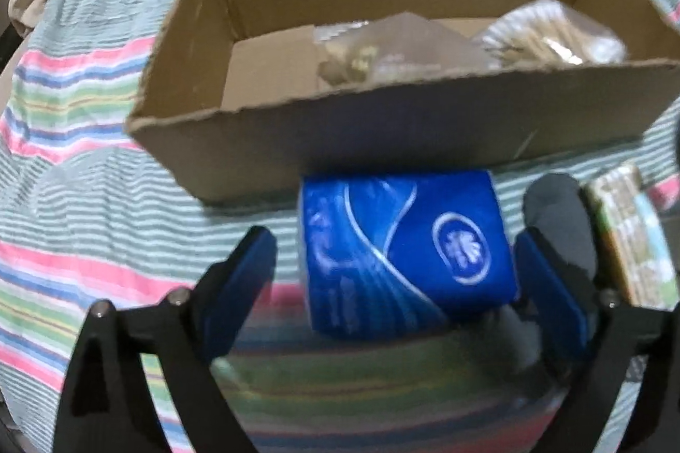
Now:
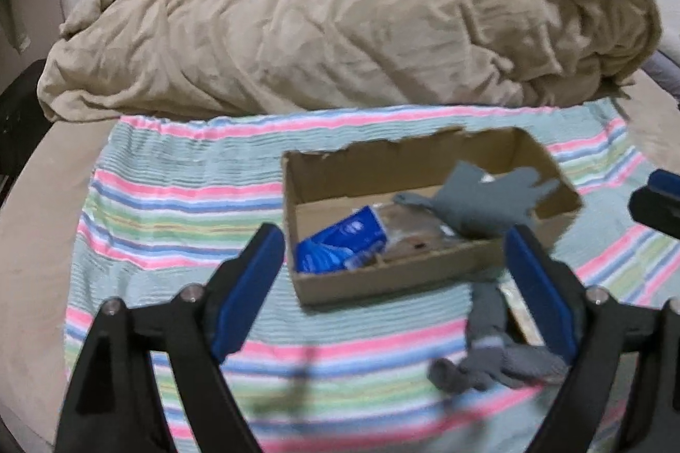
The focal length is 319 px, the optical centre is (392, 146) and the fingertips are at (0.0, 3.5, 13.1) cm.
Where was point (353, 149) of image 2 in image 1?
out of view
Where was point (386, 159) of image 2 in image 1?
out of view
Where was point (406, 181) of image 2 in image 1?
[409, 1]
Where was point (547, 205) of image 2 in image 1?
[640, 49]
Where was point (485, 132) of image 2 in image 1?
out of view
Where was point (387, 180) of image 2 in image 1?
out of view
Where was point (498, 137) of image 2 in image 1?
out of view
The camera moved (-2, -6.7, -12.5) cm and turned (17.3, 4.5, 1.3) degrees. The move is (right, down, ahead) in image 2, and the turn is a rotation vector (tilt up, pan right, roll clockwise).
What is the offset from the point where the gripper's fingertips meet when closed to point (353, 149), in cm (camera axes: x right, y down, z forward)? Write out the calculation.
In image 1: out of view, so can't triangulate
Depth ≈ 29.1 cm
Right of the camera = (x − centre x) × depth ÷ focal length = (353 − 392) × 29.1 ÷ 319 = -3.6 cm
Down from the camera = (y − centre y) × depth ÷ focal length = (149 − 146) × 29.1 ÷ 319 = 0.3 cm
From the fingertips = (right, down, depth) − fingertips = (-3.6, 0.3, 29.1) − (0.0, 3.5, 13.1) = (-3.6, -3.2, 16.0) cm
Between the fingers? no
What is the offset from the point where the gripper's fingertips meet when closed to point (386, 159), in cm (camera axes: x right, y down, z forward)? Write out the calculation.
In image 1: out of view, so can't triangulate
Depth ≈ 30.6 cm
Right of the camera = (x − centre x) × depth ÷ focal length = (386 − 392) × 30.6 ÷ 319 = -0.6 cm
Down from the camera = (y − centre y) × depth ÷ focal length = (159 − 146) × 30.6 ÷ 319 = 1.2 cm
From the fingertips = (right, down, depth) − fingertips = (-0.6, 1.2, 30.6) − (0.0, 3.5, 13.1) = (-0.6, -2.3, 17.5) cm
Between the fingers? no
